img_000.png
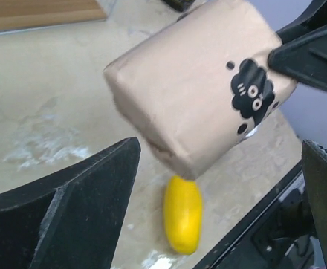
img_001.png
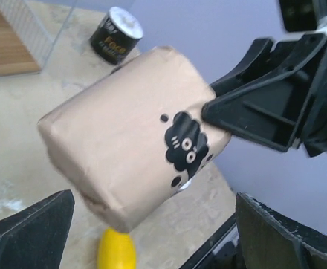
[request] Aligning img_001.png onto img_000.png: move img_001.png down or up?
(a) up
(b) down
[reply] (a) up
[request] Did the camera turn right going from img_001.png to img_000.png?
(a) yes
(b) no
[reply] (b) no
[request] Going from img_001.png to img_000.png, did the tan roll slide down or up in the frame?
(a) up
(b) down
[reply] (a) up
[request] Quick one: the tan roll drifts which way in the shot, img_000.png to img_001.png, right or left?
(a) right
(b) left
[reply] (b) left
